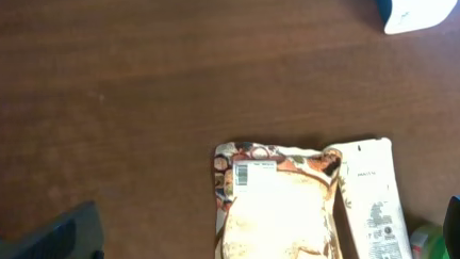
Would you say the packet @ [276, 180] is less than 620 mm from the gripper's fingertips?
yep

